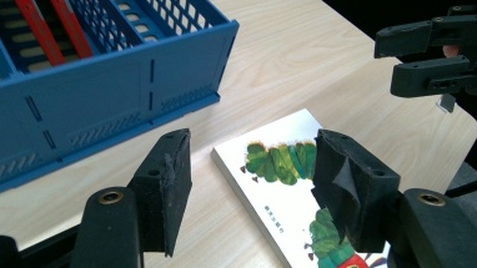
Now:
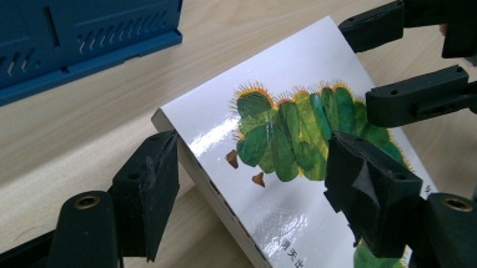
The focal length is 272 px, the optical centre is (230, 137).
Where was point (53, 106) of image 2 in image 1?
[144, 145]
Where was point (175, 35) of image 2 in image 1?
[215, 97]
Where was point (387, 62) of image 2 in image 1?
[372, 111]
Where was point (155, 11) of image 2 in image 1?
[205, 85]
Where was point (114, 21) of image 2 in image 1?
[181, 93]
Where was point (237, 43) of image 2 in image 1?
[257, 99]
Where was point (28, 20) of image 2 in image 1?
[141, 99]
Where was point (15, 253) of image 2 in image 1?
on the gripper
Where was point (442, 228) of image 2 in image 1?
on the gripper
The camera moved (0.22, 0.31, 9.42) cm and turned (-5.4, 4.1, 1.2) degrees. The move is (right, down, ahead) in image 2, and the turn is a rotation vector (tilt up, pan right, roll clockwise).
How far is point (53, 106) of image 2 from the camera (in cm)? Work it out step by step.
Match in image 1: (144, 145)
Lens distortion: small
Corrected for the turn = (144, 145) rotated by (5.4, -4.1, -1.2) degrees = (122, 121)
Disparity in x = 122 - 53 = 69 px
Pixels from centre = 122 - 230 = -108 px
Depth = (focal length * move right - pixels from centre * move ahead) / disparity = (272 * 0.22 - (-108) * 9.42) / 69 = (59.84 - (-1017.36)) / 69 = 1077.2 / 69 = 15.6 cm
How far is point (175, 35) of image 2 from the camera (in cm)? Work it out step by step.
Match in image 1: (215, 97)
Lens distortion: small
Corrected for the turn = (215, 97) rotated by (5.4, -4.1, -1.2) degrees = (194, 71)
Disparity in y = 71 - 35 = 36 px
Pixels from centre = 71 - 137 = -66 px
Depth = (focal length * move down - pixels from centre * move ahead) / disparity = (272 * 0.31 - (-66) * 9.42) / 36 = (84.32 - (-621.72)) / 36 = 706.04 / 36 = 19.6 cm
